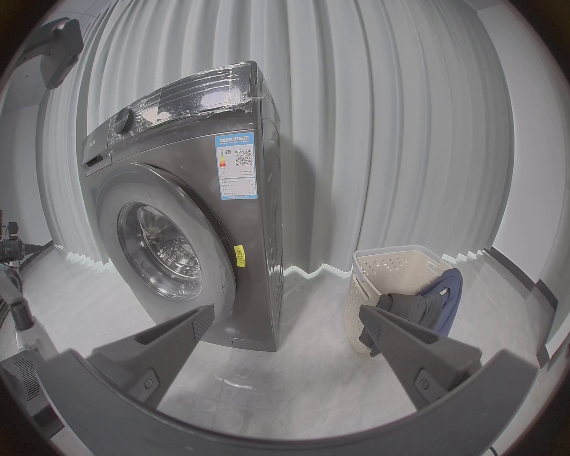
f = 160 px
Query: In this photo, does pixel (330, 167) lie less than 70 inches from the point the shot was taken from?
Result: yep
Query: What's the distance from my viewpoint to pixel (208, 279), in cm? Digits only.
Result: 31.9
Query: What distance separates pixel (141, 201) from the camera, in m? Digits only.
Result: 0.267
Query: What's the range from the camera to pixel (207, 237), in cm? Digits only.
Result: 26.3
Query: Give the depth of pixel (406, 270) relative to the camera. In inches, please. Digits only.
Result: 24.1
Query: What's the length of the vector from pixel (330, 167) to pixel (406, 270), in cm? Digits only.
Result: 63.3
